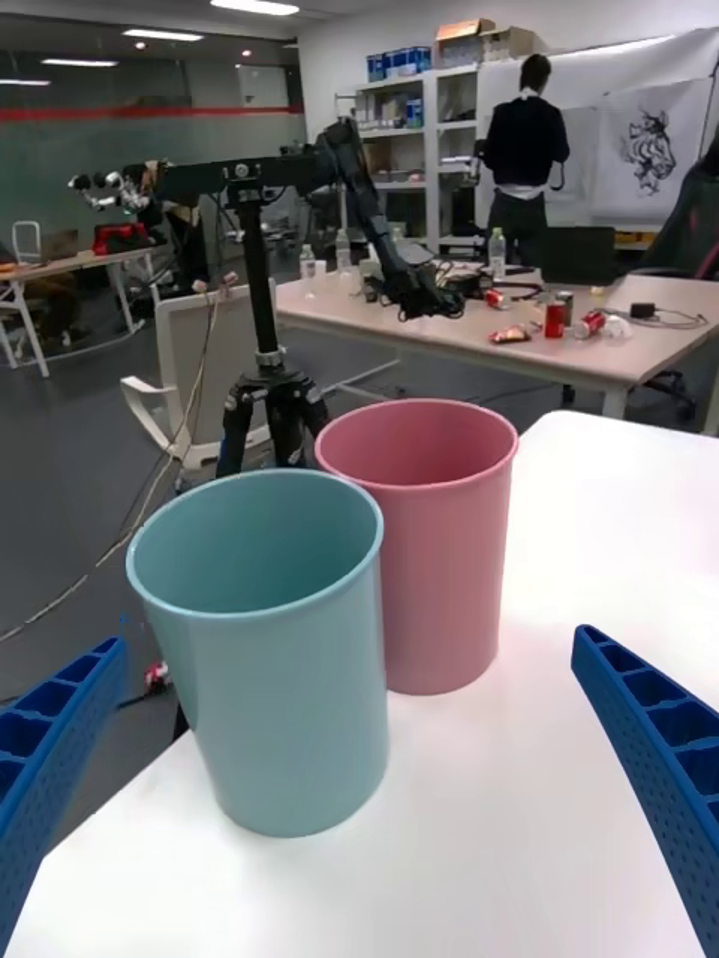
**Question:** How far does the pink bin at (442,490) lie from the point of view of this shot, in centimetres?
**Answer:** 41.5

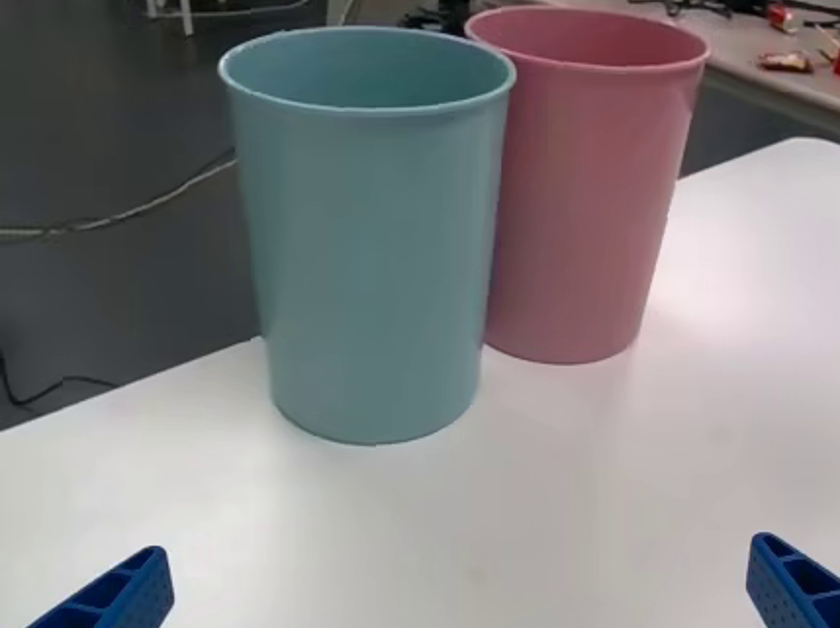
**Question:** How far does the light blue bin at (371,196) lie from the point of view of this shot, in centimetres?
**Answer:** 39.2

